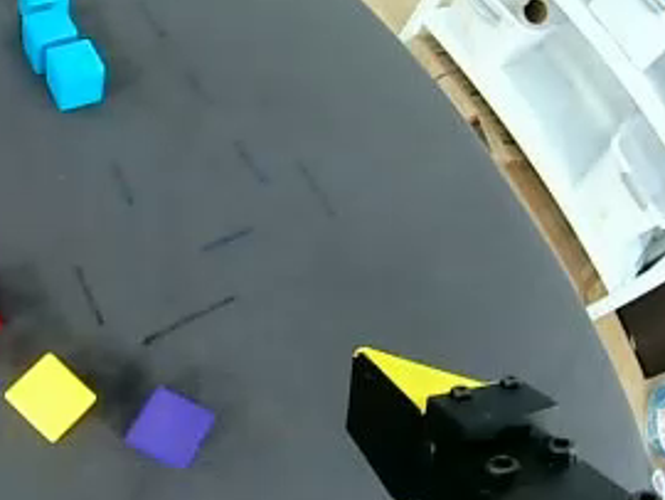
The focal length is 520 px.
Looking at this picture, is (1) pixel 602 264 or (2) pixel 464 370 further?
(1) pixel 602 264

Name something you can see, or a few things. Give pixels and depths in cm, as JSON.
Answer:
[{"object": "purple cube", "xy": [166, 422], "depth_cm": 21.7}]

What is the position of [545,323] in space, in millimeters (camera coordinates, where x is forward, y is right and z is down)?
(388, 172, 61)

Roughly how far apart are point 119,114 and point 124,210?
70 mm

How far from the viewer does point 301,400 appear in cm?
28.2

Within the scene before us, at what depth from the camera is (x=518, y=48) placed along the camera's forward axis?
148.6 cm

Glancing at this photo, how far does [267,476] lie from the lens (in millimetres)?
257

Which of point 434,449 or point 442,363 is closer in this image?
point 434,449

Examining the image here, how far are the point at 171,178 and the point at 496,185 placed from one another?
0.266 metres

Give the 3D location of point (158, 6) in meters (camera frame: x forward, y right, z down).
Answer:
(0.355, -0.128, -0.189)

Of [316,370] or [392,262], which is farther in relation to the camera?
[392,262]

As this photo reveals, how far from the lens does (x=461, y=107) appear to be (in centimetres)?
158.4

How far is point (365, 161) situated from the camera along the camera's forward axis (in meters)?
0.373

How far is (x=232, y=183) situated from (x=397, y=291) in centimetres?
12.7

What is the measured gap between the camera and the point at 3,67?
10.93 inches

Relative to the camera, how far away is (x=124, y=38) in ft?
1.081

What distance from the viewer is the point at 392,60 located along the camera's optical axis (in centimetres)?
43.6

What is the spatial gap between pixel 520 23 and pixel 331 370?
1.383 meters
